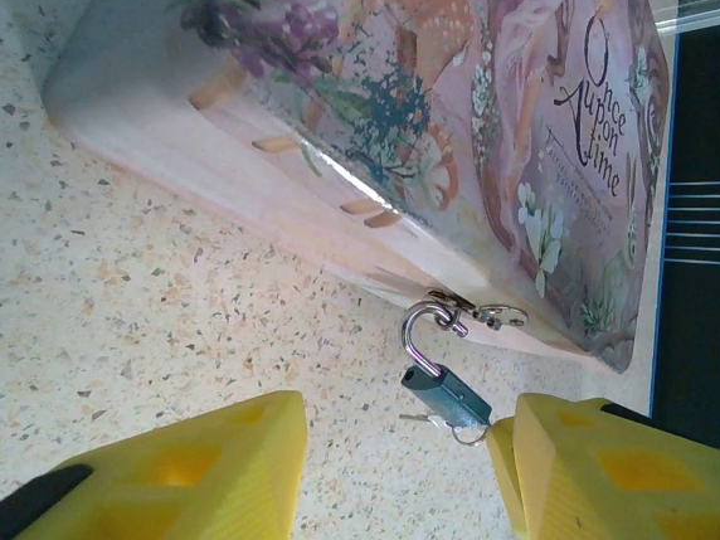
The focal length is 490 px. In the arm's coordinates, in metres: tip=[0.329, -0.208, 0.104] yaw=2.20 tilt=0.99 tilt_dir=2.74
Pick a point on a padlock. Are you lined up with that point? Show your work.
Padlock: pixel (437, 388)
Spot straight below the gripper: (171, 344)
Offset right in the image ≈ 0.061 m
Offset up in the image ≈ -0.017 m
Image right, in the arm's axes = (cos(yaw), sin(yaw)) = (cos(2.20), sin(2.20)) = (-0.589, 0.808)
Image up, in the arm's axes = (-sin(yaw), cos(yaw)) = (-0.808, -0.589)
Move = offset right * image right + offset up * image up = 0.061 * (-0.589, 0.808) + (-0.017) * (-0.808, -0.589) = (-0.022, 0.059) m
New position = tip + move = (0.329, -0.208) + (-0.022, 0.059) = (0.307, -0.149) m
Distance to move = sqrt((-0.022)^2 + 0.059^2) = 0.063 m
Lined up (within 0.02 m)? 0.063 >= 0.02, so no
